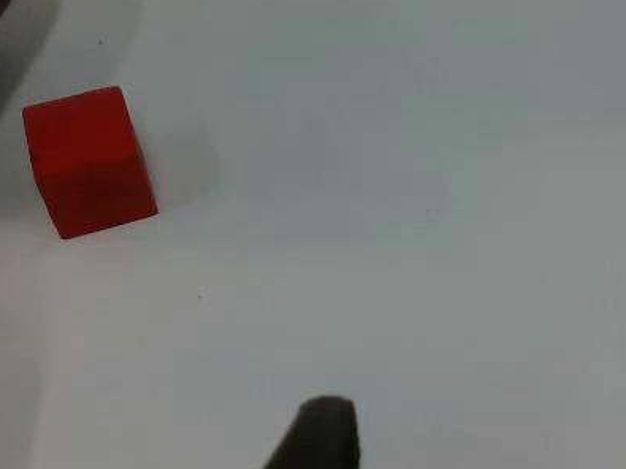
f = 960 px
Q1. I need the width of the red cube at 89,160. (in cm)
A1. 5.0 cm

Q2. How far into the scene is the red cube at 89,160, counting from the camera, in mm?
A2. 455 mm

